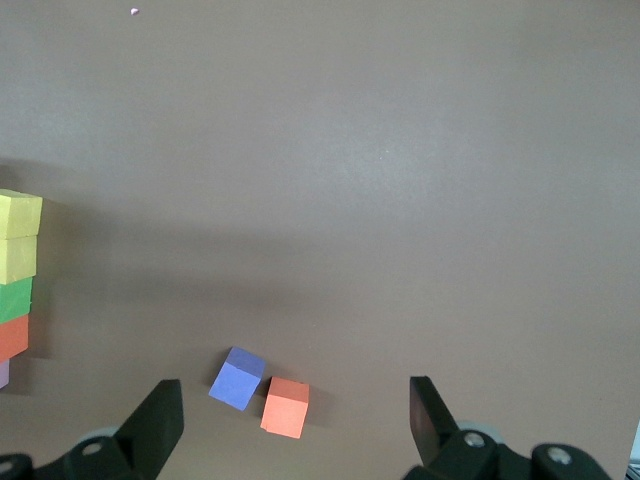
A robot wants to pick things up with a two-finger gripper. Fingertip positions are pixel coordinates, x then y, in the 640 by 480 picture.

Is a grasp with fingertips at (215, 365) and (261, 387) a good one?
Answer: Yes

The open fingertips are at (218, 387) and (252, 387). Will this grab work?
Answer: No

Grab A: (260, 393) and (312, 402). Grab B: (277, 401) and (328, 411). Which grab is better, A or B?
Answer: A

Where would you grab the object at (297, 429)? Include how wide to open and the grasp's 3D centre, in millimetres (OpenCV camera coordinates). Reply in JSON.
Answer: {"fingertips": [[259, 399], [310, 410]], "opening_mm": 82, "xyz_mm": [-58, 256, 604]}

